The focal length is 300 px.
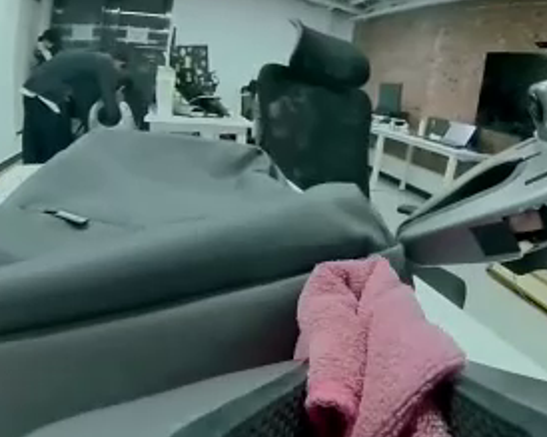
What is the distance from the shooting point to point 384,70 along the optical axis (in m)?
4.108

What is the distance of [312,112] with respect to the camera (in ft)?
2.718

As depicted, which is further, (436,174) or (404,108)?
(404,108)

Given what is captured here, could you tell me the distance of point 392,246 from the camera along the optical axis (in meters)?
0.165

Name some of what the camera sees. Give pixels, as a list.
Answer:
- bunched pink cloth (362, 340)

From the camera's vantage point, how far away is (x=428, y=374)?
0.232 feet

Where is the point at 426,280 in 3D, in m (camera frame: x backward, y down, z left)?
(-0.884, 0.209, -0.487)

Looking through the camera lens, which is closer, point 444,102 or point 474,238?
point 474,238

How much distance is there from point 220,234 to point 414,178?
3848mm

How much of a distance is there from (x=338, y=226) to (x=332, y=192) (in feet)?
0.087

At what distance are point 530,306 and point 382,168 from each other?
3007 millimetres

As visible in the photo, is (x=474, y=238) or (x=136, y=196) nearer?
(x=474, y=238)

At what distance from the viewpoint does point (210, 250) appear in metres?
0.144

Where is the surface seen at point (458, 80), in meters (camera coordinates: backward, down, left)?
(-2.826, -1.627, -2.032)

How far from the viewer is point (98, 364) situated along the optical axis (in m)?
0.125

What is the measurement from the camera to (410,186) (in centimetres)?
360.0

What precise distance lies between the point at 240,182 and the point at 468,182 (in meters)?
0.308

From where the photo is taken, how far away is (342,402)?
77 mm
